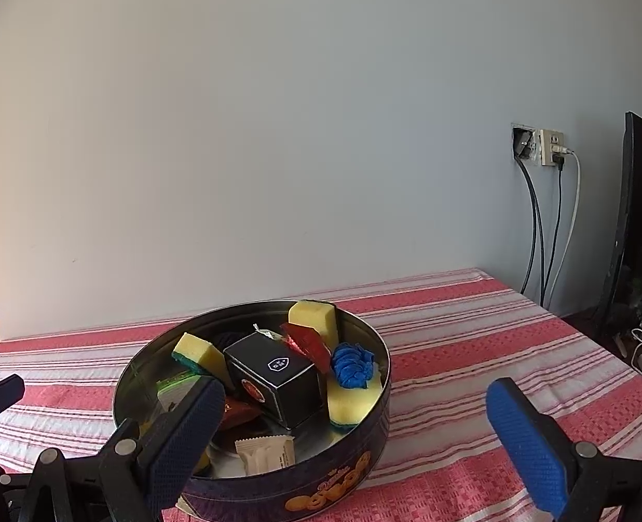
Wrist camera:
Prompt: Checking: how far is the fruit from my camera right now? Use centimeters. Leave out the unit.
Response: No fruit in this image.

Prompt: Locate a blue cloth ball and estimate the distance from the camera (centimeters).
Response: (x=351, y=365), 27.7 centimetres

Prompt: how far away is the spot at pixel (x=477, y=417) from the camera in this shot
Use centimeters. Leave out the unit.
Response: 25.7

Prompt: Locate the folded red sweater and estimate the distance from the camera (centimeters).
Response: No folded red sweater in this image.

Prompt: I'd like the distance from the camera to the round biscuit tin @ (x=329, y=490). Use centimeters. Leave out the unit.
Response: 18.6

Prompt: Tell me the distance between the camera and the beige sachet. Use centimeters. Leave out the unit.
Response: 22.6

